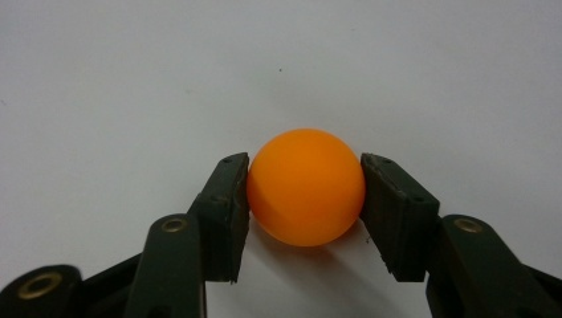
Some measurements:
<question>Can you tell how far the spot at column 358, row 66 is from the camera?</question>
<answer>about 0.143 m</answer>
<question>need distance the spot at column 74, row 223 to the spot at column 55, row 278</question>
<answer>about 0.073 m</answer>
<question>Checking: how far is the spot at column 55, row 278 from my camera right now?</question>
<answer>about 0.056 m</answer>
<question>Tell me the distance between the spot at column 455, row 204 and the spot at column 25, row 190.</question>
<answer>about 0.180 m</answer>
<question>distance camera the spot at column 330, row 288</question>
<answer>about 0.104 m</answer>
